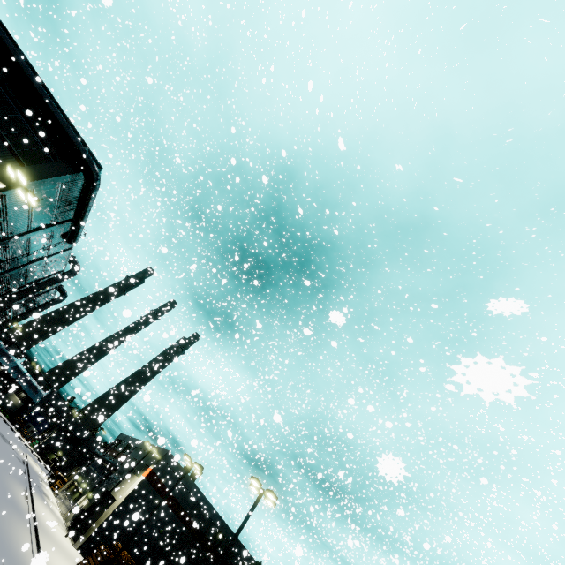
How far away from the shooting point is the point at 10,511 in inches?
795

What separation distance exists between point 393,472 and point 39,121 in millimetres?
26670

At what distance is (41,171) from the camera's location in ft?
58.5

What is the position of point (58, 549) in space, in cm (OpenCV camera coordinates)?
(-1759, 2099, 2220)

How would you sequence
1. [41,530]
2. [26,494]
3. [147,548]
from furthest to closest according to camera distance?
[147,548], [26,494], [41,530]

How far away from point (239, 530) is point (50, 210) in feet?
86.9

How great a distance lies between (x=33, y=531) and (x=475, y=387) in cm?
3315

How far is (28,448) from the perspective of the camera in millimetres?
61344

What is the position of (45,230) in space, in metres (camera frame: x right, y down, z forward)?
(-20.27, -4.42, 24.16)

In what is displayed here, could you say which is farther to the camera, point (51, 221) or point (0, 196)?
point (51, 221)

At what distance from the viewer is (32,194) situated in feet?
53.5

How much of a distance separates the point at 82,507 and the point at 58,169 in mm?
40100

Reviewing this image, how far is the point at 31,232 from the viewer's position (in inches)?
910

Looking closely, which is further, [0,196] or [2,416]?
[2,416]

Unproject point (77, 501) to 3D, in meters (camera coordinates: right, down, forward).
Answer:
(-26.45, 28.27, 36.41)

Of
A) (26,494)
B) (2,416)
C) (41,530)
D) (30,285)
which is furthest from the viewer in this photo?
(2,416)

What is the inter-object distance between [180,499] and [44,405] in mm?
64076

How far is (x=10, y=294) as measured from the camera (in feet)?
103

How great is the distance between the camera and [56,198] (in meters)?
21.1

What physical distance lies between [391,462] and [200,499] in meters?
44.1

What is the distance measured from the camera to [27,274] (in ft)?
103

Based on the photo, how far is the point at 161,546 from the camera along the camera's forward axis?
105 ft
